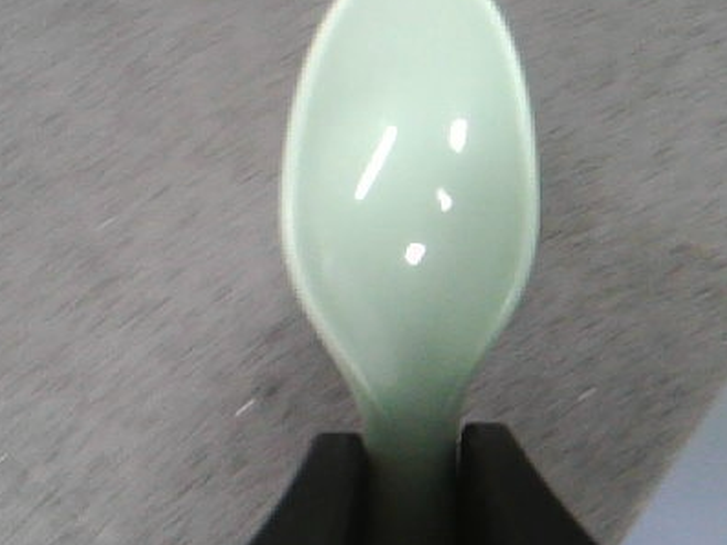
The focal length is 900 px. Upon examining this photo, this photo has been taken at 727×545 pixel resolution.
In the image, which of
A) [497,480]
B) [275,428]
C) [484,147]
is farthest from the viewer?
[275,428]

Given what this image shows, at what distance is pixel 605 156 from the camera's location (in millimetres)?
393

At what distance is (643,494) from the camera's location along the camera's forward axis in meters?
0.348

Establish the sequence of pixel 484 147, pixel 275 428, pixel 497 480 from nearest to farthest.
pixel 497 480 < pixel 484 147 < pixel 275 428

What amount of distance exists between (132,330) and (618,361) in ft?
0.649

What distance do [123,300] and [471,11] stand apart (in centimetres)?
28.5

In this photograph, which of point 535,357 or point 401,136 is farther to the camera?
point 535,357

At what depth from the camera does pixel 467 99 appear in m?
0.120

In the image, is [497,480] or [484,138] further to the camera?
[484,138]

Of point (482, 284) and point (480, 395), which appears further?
point (480, 395)

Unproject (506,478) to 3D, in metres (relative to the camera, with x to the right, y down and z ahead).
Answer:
(0.016, 0.023, 0.101)

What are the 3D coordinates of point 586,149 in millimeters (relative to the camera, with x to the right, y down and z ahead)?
(99, -55, 395)

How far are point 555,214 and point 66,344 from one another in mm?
210

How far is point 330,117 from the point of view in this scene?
0.120 m

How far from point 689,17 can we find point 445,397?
1.147 ft

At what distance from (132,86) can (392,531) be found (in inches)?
13.64

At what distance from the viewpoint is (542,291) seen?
37.6 cm

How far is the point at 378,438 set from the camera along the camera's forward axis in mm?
120

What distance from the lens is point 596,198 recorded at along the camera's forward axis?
1.271 ft

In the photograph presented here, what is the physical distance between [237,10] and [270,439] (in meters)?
0.208

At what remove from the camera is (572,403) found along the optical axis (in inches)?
14.20

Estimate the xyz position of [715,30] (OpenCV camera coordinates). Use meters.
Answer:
(0.161, -0.111, 0.409)

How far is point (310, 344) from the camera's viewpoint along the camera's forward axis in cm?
36.5
